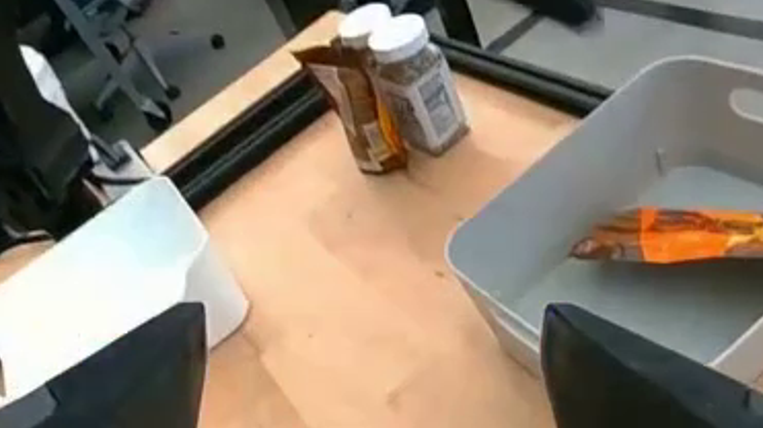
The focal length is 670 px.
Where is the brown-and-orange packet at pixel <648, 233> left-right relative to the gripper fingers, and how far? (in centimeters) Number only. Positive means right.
+17.2
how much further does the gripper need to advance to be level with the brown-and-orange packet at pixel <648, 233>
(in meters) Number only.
0.238
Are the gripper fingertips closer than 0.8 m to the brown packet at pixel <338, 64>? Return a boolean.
true
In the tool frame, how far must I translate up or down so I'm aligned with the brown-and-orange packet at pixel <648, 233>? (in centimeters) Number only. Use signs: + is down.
+8.2
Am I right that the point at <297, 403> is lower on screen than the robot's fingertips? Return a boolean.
true
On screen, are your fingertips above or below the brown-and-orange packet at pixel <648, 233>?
below
